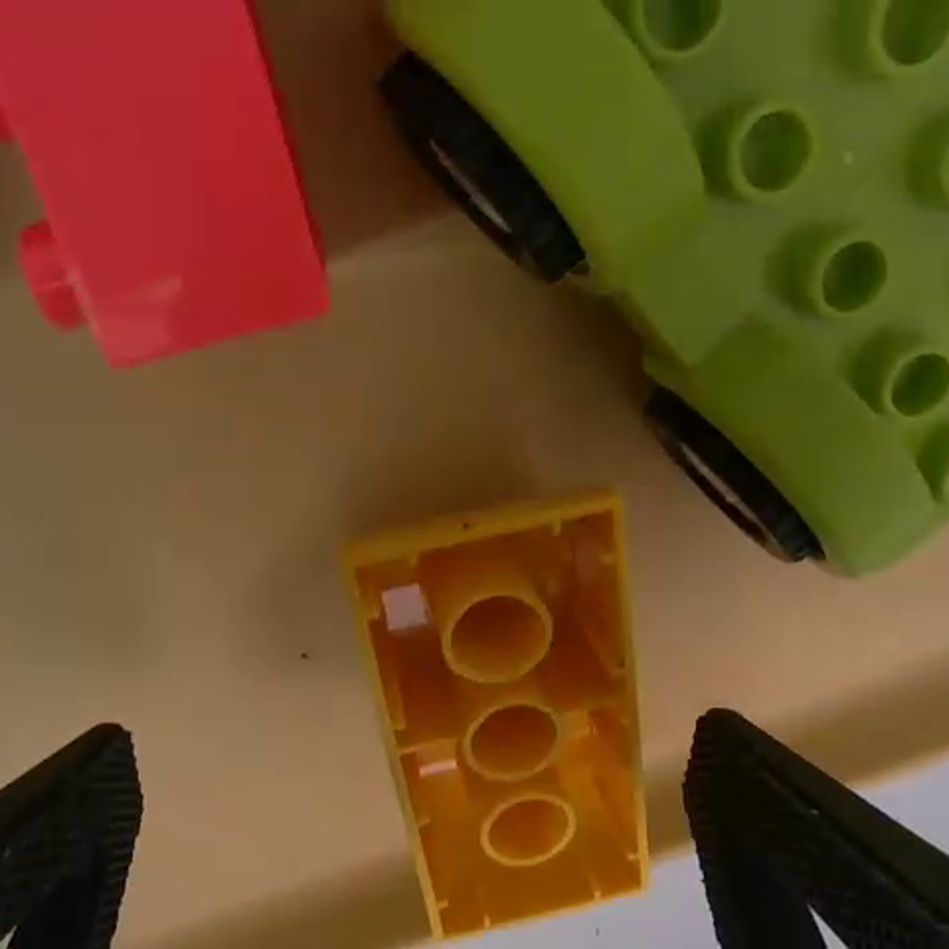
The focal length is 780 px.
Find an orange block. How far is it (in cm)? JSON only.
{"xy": [513, 734], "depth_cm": 10.3}
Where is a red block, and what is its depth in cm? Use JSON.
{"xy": [167, 167], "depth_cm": 5.9}
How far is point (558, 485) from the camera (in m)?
0.111
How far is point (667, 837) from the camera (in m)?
0.138
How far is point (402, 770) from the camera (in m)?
0.097
